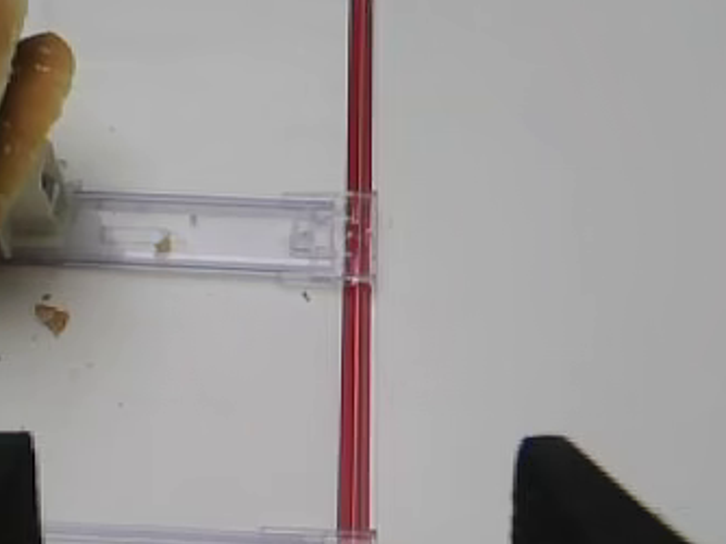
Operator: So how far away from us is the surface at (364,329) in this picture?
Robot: 38.3 centimetres
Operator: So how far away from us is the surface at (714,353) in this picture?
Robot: 38.8 centimetres
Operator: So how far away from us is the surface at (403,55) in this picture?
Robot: 45.5 centimetres
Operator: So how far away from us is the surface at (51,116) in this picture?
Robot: 33.1 centimetres
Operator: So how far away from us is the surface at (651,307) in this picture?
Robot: 39.6 centimetres
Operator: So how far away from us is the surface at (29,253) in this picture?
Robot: 38.6 centimetres
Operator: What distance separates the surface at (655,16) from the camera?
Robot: 47.5 centimetres
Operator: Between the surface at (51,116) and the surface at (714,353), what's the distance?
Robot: 24.3 centimetres
